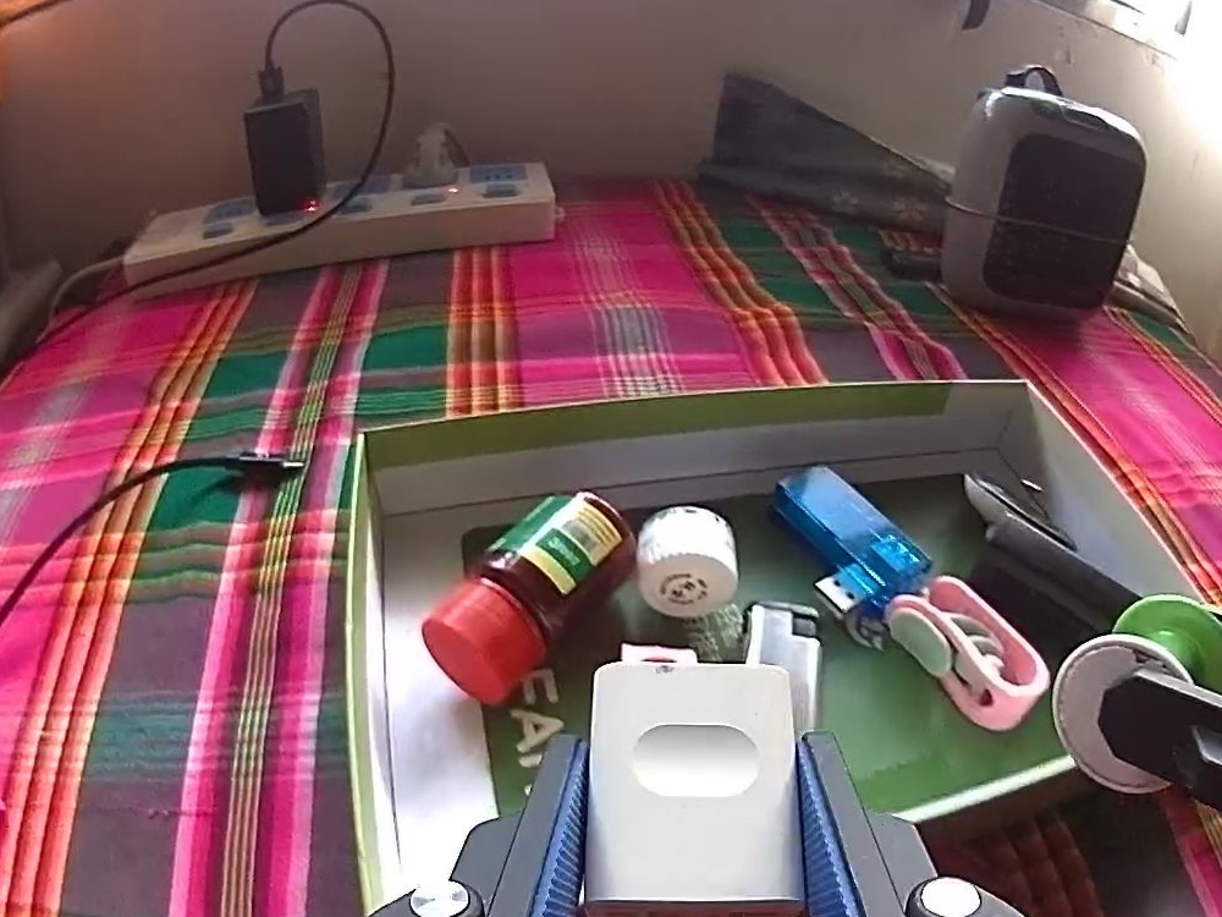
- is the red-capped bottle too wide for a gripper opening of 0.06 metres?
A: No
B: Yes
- A
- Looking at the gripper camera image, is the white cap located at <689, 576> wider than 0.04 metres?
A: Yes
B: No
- B
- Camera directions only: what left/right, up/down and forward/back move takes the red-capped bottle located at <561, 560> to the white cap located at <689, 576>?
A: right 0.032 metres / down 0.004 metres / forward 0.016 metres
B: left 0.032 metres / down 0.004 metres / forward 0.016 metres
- A
